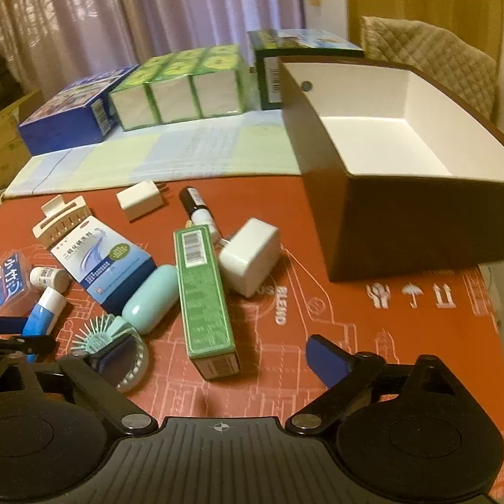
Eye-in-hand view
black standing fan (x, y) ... No black standing fan visible.
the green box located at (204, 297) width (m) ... 0.031
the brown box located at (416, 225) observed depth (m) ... 0.184
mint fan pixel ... (97, 335)
